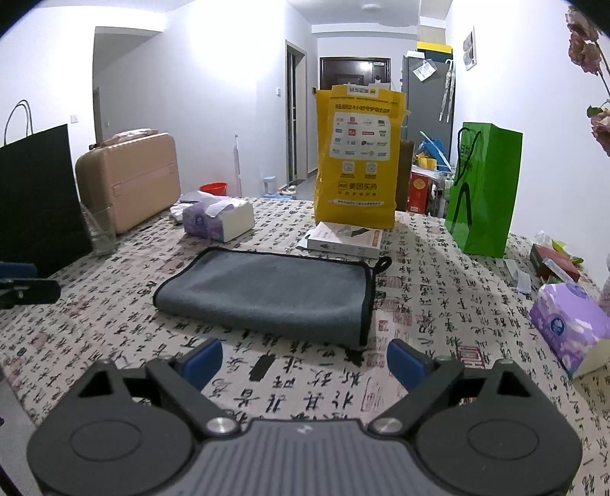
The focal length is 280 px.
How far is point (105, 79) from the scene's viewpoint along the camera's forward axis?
8.717 feet

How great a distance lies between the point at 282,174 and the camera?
345.7 centimetres

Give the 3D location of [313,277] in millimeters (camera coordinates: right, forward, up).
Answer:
(13, 414, -1)

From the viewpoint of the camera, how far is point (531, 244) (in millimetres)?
563

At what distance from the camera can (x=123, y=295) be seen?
15.57 inches

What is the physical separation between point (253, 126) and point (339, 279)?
9.045 ft

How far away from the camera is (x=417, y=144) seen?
8.521 feet

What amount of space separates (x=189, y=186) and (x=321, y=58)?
307.5cm

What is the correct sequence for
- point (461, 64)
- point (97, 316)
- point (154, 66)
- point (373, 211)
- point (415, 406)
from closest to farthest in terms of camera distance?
point (415, 406)
point (97, 316)
point (373, 211)
point (461, 64)
point (154, 66)

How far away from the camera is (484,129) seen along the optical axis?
1.326ft

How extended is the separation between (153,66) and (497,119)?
3712 millimetres

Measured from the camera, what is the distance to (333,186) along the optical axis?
0.556m

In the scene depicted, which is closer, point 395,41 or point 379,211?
point 379,211

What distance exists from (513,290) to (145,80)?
4.138 metres

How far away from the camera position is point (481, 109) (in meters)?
1.423

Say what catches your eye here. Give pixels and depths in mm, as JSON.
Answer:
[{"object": "white box", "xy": [345, 239], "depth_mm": 507}]

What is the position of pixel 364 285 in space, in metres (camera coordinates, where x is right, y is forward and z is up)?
(0.082, 0.388, -0.012)

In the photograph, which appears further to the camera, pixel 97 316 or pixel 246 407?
pixel 97 316
